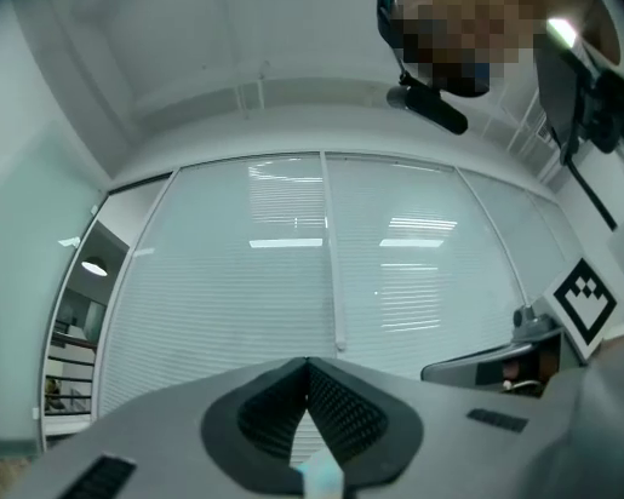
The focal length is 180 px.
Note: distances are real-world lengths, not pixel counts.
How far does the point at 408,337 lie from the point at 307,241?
21.74 inches

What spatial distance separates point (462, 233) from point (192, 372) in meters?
1.389

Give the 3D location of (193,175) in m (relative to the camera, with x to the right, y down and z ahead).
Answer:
(-0.735, -0.486, 0.997)

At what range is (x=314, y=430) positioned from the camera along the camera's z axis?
0.415 meters

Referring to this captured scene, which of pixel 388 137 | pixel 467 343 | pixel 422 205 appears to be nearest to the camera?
pixel 467 343

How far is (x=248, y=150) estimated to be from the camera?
109.1cm

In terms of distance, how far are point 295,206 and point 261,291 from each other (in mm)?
441

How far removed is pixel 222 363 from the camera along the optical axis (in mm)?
505

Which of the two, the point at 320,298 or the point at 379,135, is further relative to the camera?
the point at 379,135

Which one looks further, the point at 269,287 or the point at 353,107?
the point at 353,107

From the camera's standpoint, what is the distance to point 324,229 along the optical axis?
81.5 centimetres

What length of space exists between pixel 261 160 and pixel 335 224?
0.651 m

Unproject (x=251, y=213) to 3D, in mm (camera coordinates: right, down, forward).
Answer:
(-286, -174, 843)

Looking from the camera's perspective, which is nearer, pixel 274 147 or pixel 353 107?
pixel 274 147

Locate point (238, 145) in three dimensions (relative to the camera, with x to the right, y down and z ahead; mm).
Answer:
(-497, -724, 1135)

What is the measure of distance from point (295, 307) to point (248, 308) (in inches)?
6.64

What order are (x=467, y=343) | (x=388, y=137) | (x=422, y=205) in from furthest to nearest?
(x=388, y=137) > (x=422, y=205) > (x=467, y=343)

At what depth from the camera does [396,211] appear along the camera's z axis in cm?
90.3

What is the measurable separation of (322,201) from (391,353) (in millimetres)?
729

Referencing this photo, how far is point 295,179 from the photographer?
0.979 m

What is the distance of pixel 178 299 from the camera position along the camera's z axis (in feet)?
1.982

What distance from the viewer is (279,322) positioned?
59.7 cm

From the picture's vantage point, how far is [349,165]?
1086 mm
